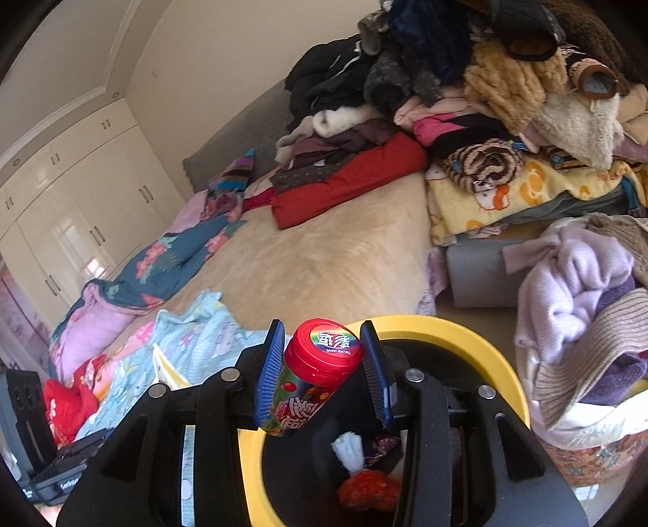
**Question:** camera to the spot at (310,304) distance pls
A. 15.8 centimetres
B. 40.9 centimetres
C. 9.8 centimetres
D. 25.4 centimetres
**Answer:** B

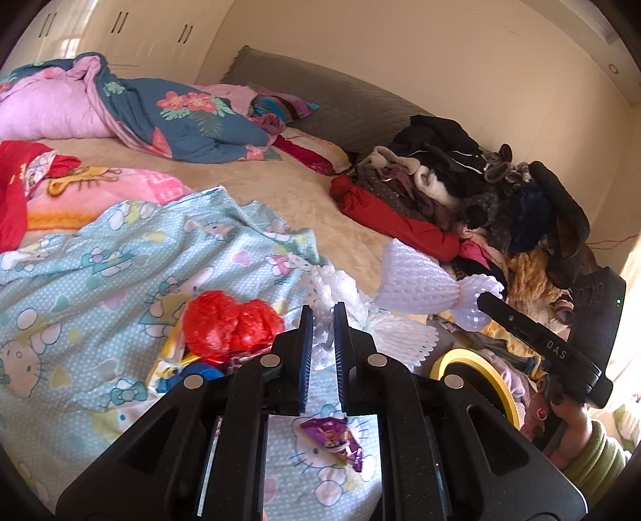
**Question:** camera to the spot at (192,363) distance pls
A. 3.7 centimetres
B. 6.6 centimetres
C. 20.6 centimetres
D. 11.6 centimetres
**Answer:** C

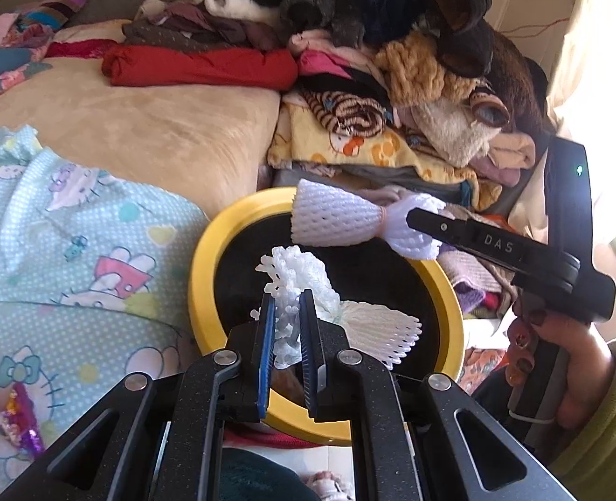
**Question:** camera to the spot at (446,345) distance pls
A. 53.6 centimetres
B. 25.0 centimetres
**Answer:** B

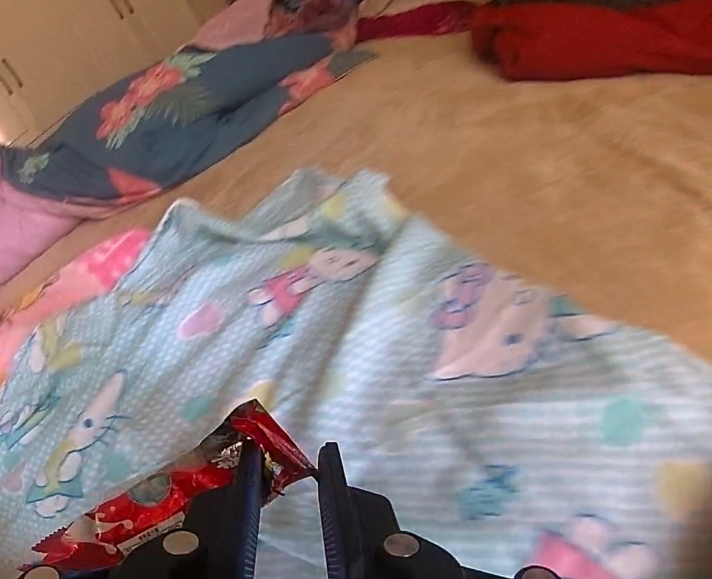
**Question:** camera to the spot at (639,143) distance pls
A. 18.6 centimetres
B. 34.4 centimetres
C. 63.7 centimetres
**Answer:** B

